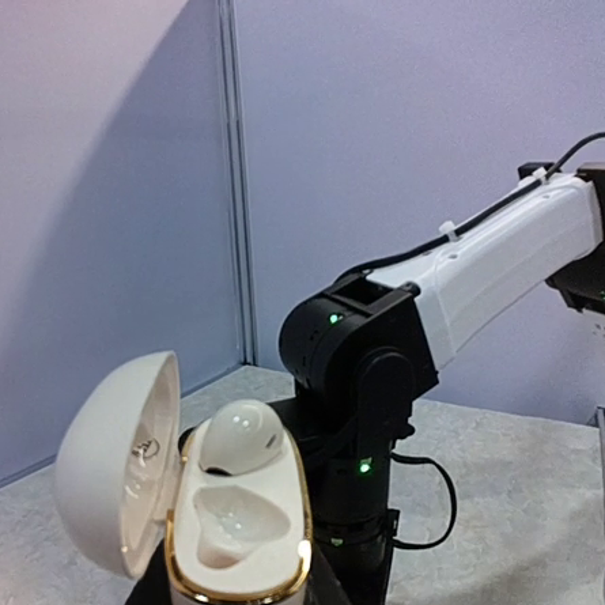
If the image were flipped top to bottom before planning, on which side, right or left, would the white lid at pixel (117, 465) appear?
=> left
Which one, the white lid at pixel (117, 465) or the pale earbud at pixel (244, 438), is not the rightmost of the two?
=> the white lid
